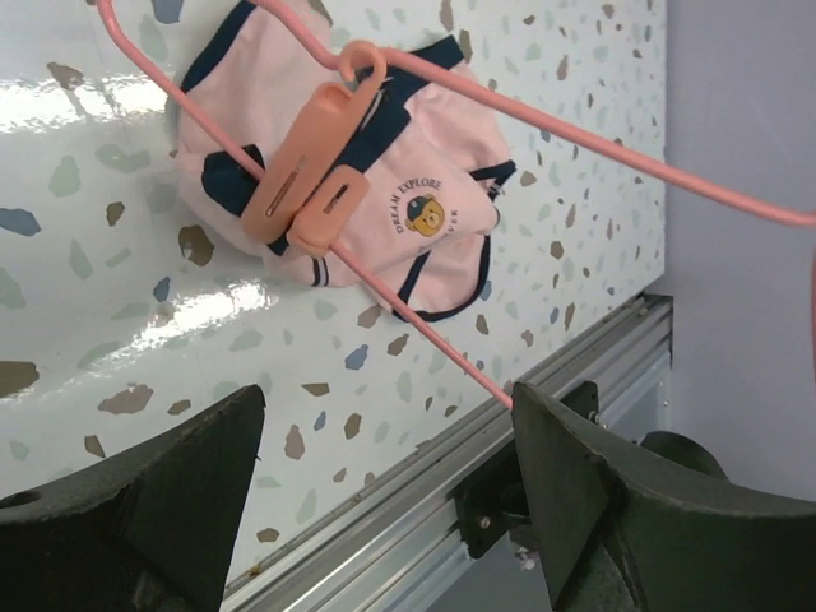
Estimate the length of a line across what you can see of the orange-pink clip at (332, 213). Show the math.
Actual span: about 1.3 cm
Endpoints: (311, 199), (346, 222)
Span in the image = sqrt((346 - 311)^2 + (222 - 199)^2) = 42 px
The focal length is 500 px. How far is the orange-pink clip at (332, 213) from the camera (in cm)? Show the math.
Distance from the camera = focal length * actual span / span in the image = 500 * 1.3 / 42 = 15.5 cm
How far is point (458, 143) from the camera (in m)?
0.317
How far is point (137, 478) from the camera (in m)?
0.082
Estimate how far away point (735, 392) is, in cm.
59.3
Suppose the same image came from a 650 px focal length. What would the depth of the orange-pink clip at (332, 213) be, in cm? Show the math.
Distance from the camera = focal length * actual span / span in the image = 650 * 1.3 / 42 = 20.1 cm
